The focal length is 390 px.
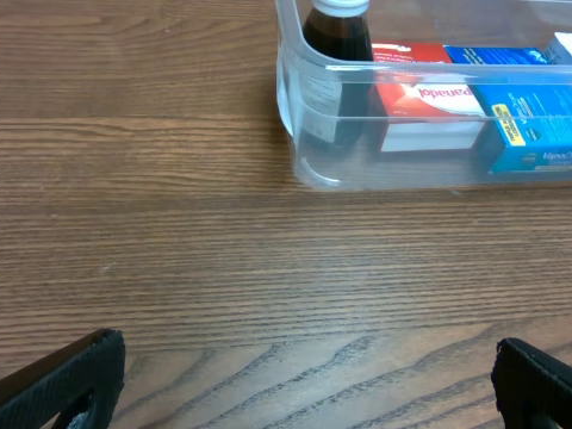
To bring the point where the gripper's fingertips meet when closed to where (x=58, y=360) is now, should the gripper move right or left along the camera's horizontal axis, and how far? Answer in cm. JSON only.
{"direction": "left", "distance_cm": 4.8}

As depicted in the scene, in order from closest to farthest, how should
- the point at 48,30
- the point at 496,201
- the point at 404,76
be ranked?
the point at 404,76 < the point at 496,201 < the point at 48,30

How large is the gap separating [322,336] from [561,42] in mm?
283

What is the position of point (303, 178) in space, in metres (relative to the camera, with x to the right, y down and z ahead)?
(0.011, -0.022, 0.239)

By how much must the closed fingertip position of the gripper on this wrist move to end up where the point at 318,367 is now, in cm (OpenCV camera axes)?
(1.2, 4.1, 9.2)

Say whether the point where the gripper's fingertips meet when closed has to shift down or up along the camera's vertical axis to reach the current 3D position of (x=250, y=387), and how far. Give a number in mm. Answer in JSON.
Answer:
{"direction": "down", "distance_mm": 47}

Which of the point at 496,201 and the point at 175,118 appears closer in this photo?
the point at 496,201

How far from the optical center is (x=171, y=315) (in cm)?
19.7

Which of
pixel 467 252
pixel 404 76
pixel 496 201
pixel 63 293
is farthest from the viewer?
pixel 496 201

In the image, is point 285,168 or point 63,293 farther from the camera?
point 285,168

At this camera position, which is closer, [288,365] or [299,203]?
[288,365]

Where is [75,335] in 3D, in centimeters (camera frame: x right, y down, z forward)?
(-10.0, 5.8, 18.9)

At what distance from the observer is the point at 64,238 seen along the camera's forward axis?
217mm

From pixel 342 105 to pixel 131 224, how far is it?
0.135 m

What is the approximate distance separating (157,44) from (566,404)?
1.119ft

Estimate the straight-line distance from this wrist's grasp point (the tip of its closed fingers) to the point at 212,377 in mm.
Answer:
104

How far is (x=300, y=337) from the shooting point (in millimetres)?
195

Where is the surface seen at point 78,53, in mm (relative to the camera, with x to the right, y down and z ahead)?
(-159, -124, 304)

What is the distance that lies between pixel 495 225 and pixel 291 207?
0.132 metres

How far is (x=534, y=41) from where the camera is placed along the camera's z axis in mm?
301

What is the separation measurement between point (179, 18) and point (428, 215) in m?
0.269

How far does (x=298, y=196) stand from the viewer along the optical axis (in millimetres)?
244

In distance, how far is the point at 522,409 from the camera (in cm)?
8.0

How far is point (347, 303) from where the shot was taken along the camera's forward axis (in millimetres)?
207

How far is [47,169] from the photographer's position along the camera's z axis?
24.2 centimetres

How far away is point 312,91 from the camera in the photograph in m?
0.177

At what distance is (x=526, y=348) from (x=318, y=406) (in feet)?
0.393
